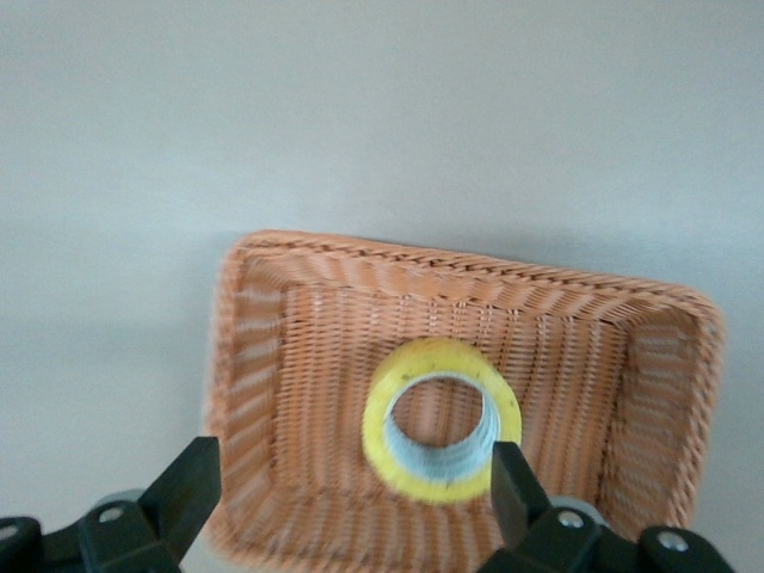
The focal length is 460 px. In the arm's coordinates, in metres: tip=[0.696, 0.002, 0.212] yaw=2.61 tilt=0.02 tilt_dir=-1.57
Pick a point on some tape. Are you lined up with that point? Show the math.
Tape: pixel (449, 474)
Where the gripper would land: (375, 350)
Gap right in the picture: about 0.053 m
Gap up in the picture: about -0.087 m
Picture right, in the arm's axes = (cos(yaw), sin(yaw)) = (cos(2.61), sin(2.61)) = (-0.862, 0.507)
Picture up, in the arm's axes = (-sin(yaw), cos(yaw)) = (-0.507, -0.862)
Move = gap right * picture right + gap up * picture up = 0.053 * (-0.862, 0.507) + (-0.087) * (-0.507, -0.862) = (-0.002, 0.102) m
Goal = tip + move = (0.696, 0.002) + (-0.002, 0.102) = (0.694, 0.104) m
Length of the move = sqrt((-0.002)^2 + 0.102^2) = 0.102 m
Lined up (within 0.02 m)? 0.102 >= 0.02, so no
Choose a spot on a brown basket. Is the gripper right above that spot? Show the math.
Brown basket: pixel (609, 358)
Where the gripper would land: (375, 350)
Gap right in the picture: about 0.187 m
Gap up in the picture: about -0.011 m
Picture right, in the arm's axes = (cos(yaw), sin(yaw)) = (cos(2.61), sin(2.61)) = (-0.862, 0.507)
Picture up, in the arm's axes = (-sin(yaw), cos(yaw)) = (-0.507, -0.862)
Move = gap right * picture right + gap up * picture up = 0.187 * (-0.862, 0.507) + (-0.011) * (-0.507, -0.862) = (-0.156, 0.104) m
Goal = tip + move = (0.696, 0.002) + (-0.156, 0.104) = (0.540, 0.106) m
Length of the move = sqrt((-0.156)^2 + 0.104^2) = 0.187 m
Lined up (within 0.02 m)? 0.187 >= 0.02, so no
